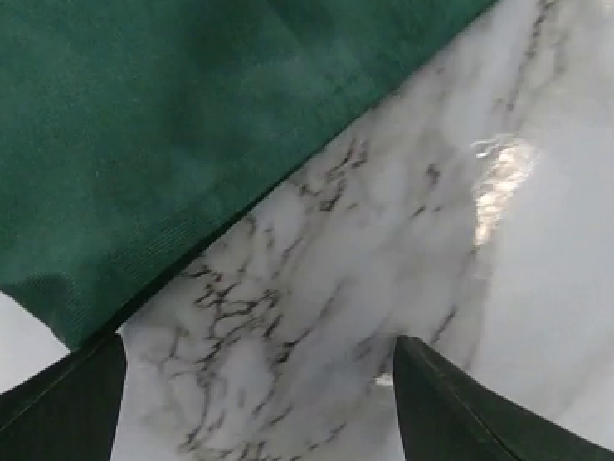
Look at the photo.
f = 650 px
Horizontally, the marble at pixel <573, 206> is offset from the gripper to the right.
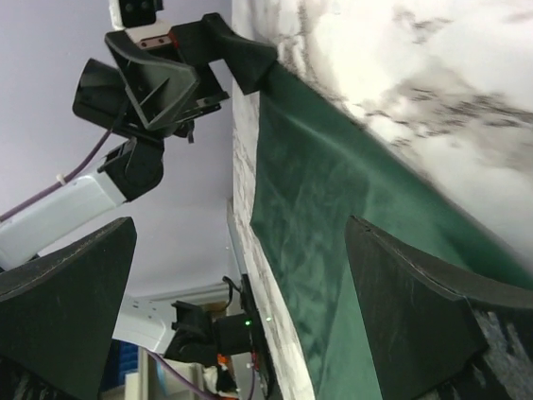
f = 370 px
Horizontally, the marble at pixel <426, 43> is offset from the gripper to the right.
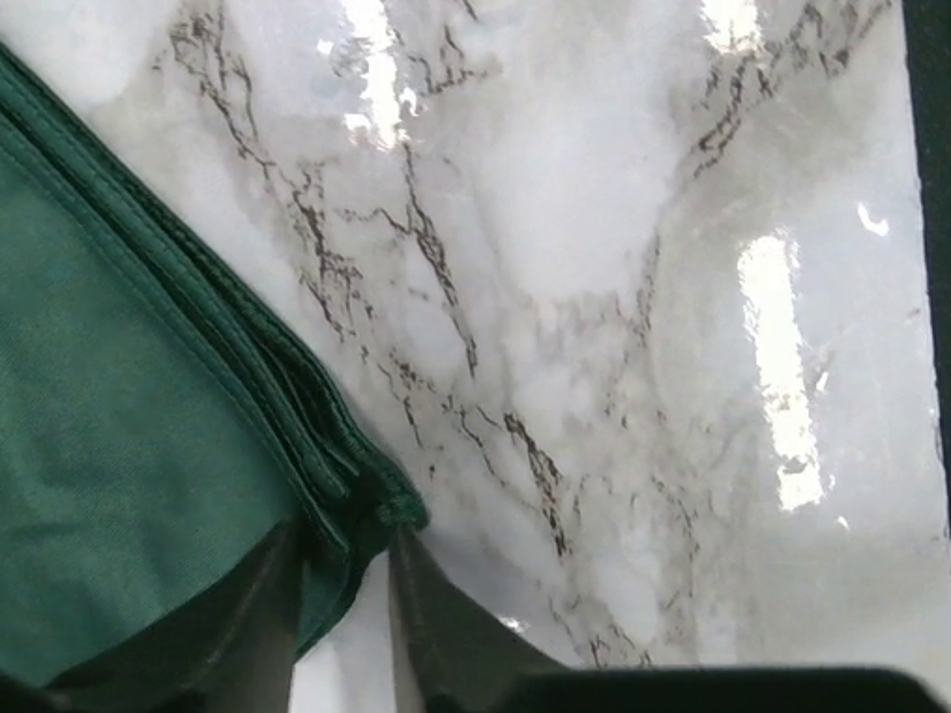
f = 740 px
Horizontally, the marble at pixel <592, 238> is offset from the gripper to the right.
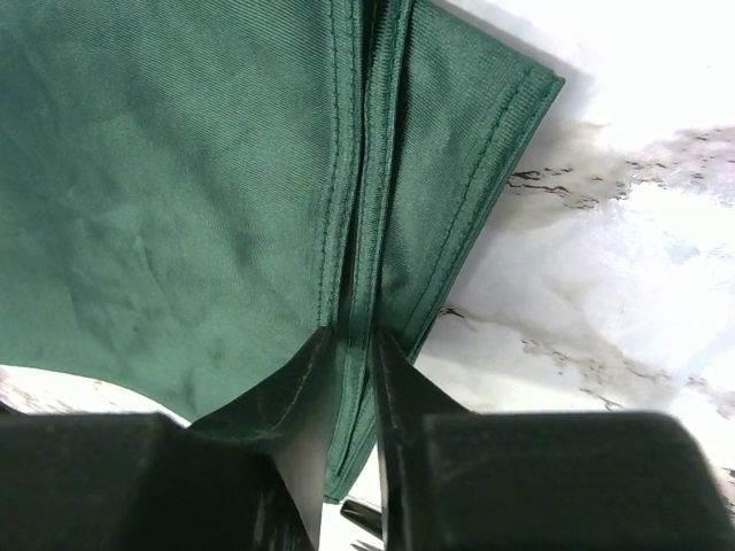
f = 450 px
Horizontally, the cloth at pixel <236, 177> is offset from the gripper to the left.
